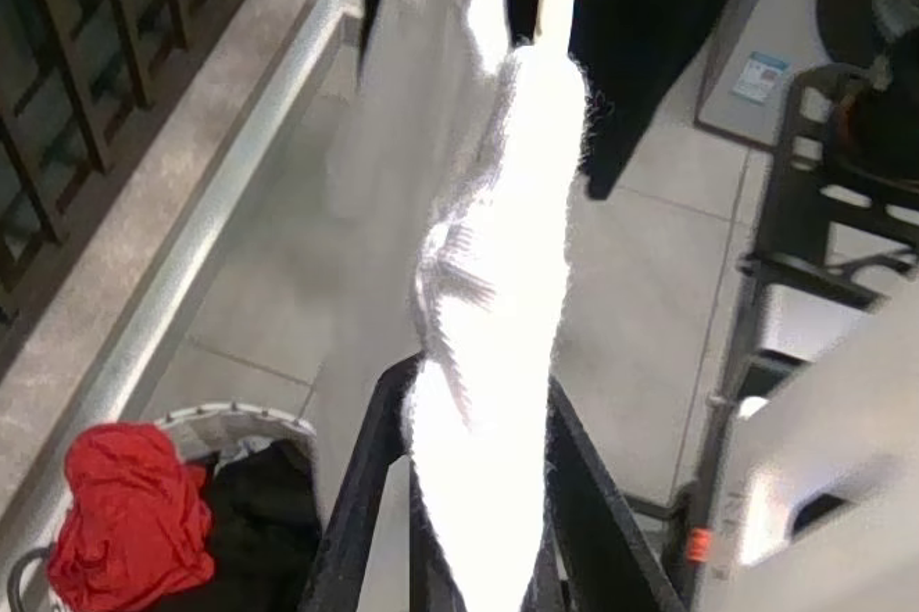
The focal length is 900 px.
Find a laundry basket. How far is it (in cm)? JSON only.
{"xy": [207, 429], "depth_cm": 107.8}
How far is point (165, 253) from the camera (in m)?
1.263
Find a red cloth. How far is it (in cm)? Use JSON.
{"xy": [127, 557], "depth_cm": 95.4}
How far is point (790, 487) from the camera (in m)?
0.472
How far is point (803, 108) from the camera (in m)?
0.663
